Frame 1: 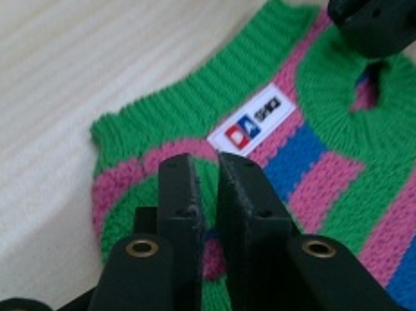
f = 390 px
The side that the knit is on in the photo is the right.
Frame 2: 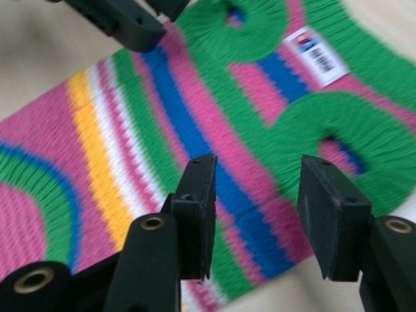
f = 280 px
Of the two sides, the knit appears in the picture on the left.
